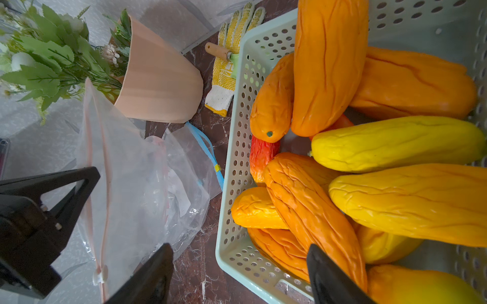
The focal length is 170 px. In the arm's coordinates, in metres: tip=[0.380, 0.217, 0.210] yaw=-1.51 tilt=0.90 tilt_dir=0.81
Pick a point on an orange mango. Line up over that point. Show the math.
Orange mango: at (310, 210)
Where the gripper would land: (305, 219)
Gap right in the picture ≈ 0.005 m
Gap up in the picture ≈ 0.008 m
Picture right, in the arm's axes = (cos(yaw), sin(yaw)) = (cos(-1.51), sin(-1.51)) = (0.061, -0.998)
Picture up, in the arm's axes = (-sin(yaw), cos(yaw)) = (0.998, 0.061)
Move = gap right * picture right + gap up * picture up = 0.005 * (0.061, -0.998) + 0.008 * (0.998, 0.061) = (0.008, -0.005) m
Target = tip + move = (0.380, 0.217) + (0.008, -0.005) = (0.388, 0.212) m
Distance to move = sqrt(0.008^2 + (-0.005)^2) = 0.009 m
Lined up before the move (within 0.02 m)? 0.009 < 0.02, so yes
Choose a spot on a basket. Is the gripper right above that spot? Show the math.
Basket: at (232, 171)
Where the gripper would land: (305, 219)
Gap right in the picture ≈ -0.119 m
Gap up in the picture ≈ 0.048 m
Picture right, in the arm's axes = (cos(yaw), sin(yaw)) = (cos(-1.51), sin(-1.51)) = (0.061, -0.998)
Picture up, in the arm's axes = (-sin(yaw), cos(yaw)) = (0.998, 0.061)
Move = gap right * picture right + gap up * picture up = -0.119 * (0.061, -0.998) + 0.048 * (0.998, 0.061) = (0.041, 0.122) m
Target = tip + move = (0.380, 0.217) + (0.041, 0.122) = (0.421, 0.339) m
Distance to move = sqrt(0.041^2 + 0.122^2) = 0.129 m
Lined up (within 0.02 m)? 0.129 >= 0.02, so no
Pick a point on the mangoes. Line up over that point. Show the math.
Mangoes: at (395, 141)
Where the gripper would land: (305, 219)
Gap right in the picture ≈ 0.074 m
Gap up in the picture ≈ 0.068 m
Picture right, in the arm's axes = (cos(yaw), sin(yaw)) = (cos(-1.51), sin(-1.51)) = (0.061, -0.998)
Picture up, in the arm's axes = (-sin(yaw), cos(yaw)) = (0.998, 0.061)
Move = gap right * picture right + gap up * picture up = 0.074 * (0.061, -0.998) + 0.068 * (0.998, 0.061) = (0.072, -0.070) m
Target = tip + move = (0.380, 0.217) + (0.072, -0.070) = (0.452, 0.147) m
Distance to move = sqrt(0.072^2 + (-0.070)^2) = 0.100 m
Lined up before the move (within 0.02 m)? 0.100 >= 0.02, so no
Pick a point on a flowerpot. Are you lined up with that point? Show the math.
Flowerpot: at (158, 86)
Where the gripper would land: (305, 219)
Gap right in the picture ≈ -0.276 m
Gap up in the picture ≈ 0.212 m
Picture right, in the arm's axes = (cos(yaw), sin(yaw)) = (cos(-1.51), sin(-1.51)) = (0.061, -0.998)
Picture up, in the arm's axes = (-sin(yaw), cos(yaw)) = (0.998, 0.061)
Move = gap right * picture right + gap up * picture up = -0.276 * (0.061, -0.998) + 0.212 * (0.998, 0.061) = (0.195, 0.288) m
Target = tip + move = (0.380, 0.217) + (0.195, 0.288) = (0.575, 0.505) m
Distance to move = sqrt(0.195^2 + 0.288^2) = 0.348 m
Lined up (within 0.02 m)? 0.348 >= 0.02, so no
